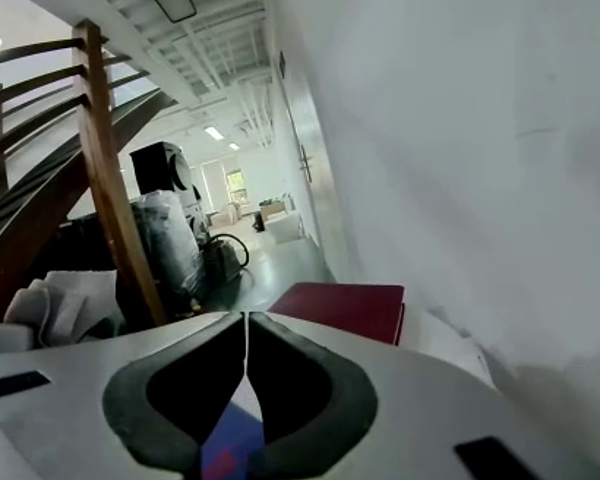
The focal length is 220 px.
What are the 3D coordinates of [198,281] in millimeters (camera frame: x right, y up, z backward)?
(-901, -402, -1869)

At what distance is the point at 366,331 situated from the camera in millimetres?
315

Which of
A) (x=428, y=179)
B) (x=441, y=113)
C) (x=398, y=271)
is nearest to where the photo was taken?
(x=441, y=113)

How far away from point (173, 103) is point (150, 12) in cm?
158.0

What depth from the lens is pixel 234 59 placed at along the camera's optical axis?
6.539ft

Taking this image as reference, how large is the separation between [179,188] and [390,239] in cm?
239.9

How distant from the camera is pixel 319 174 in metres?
1.417

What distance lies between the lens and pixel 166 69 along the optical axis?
163.3cm

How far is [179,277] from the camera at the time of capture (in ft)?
5.172

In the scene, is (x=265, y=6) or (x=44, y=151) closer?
(x=265, y=6)

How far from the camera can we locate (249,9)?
120.0 centimetres

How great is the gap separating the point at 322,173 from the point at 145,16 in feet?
6.416

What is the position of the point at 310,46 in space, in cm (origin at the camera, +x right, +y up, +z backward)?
(8.8, 78.9, -72.5)

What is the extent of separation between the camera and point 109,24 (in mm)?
723

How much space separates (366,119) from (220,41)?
215.9 centimetres

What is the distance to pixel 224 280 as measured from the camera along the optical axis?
2.186 metres

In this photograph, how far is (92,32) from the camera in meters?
0.639

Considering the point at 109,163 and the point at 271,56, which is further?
the point at 271,56

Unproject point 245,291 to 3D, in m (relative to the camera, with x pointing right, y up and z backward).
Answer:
(-0.513, -0.512, -2.096)

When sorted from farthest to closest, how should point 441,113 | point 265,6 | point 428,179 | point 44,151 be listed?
1. point 44,151
2. point 265,6
3. point 428,179
4. point 441,113

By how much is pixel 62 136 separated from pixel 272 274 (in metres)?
3.093

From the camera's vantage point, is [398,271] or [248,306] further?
[248,306]

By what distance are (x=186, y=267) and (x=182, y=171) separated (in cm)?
141.8
